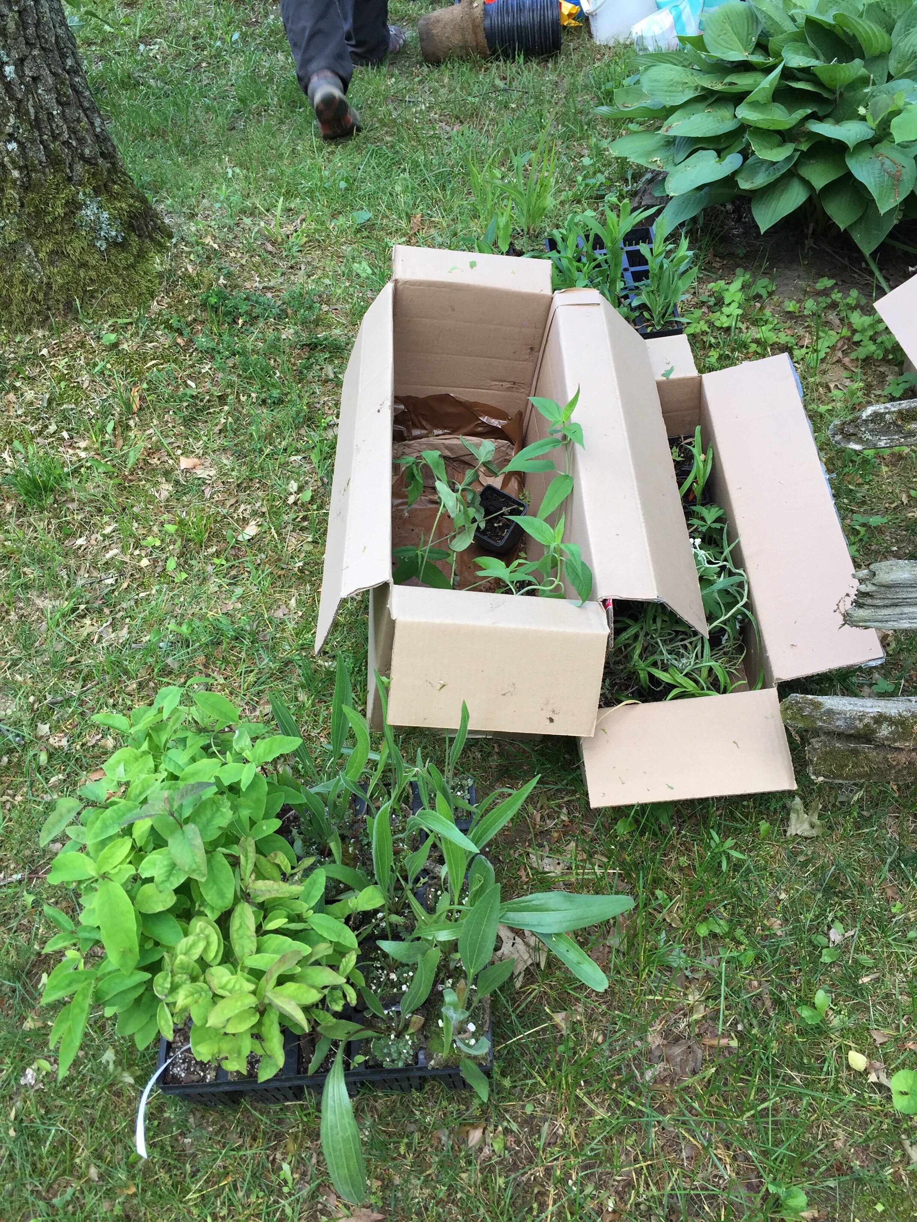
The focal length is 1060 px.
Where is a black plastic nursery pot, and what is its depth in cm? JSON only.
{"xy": [499, 522], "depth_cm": 167.8}
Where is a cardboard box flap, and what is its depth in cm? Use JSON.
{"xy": [360, 471], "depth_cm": 136.5}
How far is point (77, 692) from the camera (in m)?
1.58
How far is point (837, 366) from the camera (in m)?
1.97
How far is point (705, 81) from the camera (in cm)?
195.3
